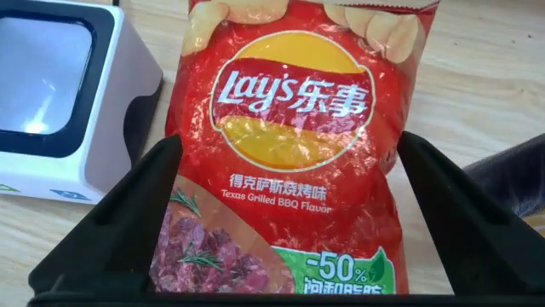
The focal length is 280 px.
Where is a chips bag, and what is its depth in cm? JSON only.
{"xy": [289, 162], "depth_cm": 13.7}
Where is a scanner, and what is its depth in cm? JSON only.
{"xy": [60, 102], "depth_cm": 15.5}
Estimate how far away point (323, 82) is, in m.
0.15
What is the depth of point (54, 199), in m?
0.19
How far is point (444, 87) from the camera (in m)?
0.23
